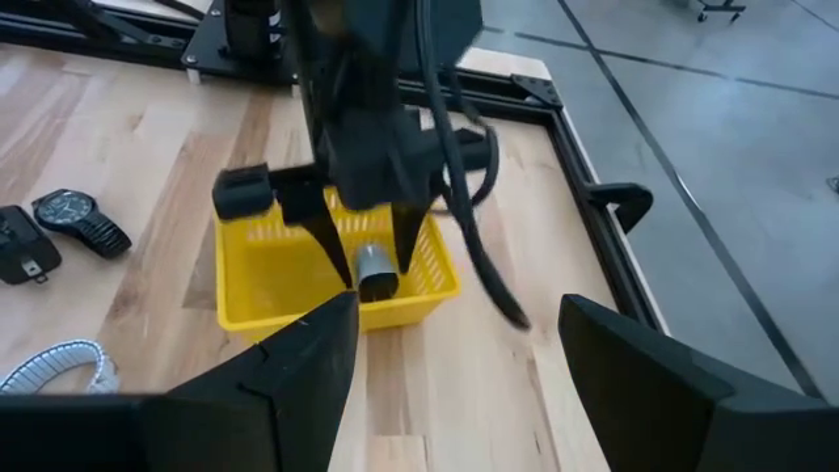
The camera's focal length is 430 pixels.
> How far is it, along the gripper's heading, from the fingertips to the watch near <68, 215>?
Approx. 19.5 cm.
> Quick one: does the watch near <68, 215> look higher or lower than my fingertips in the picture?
Higher.
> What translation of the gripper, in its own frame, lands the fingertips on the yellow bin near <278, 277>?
Left by 11.9 cm, then down by 8.9 cm, then forward by 20.2 cm.
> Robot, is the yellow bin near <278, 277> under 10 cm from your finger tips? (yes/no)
No
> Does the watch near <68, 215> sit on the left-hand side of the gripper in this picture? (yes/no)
Yes
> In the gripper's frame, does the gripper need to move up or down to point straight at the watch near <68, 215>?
Down.
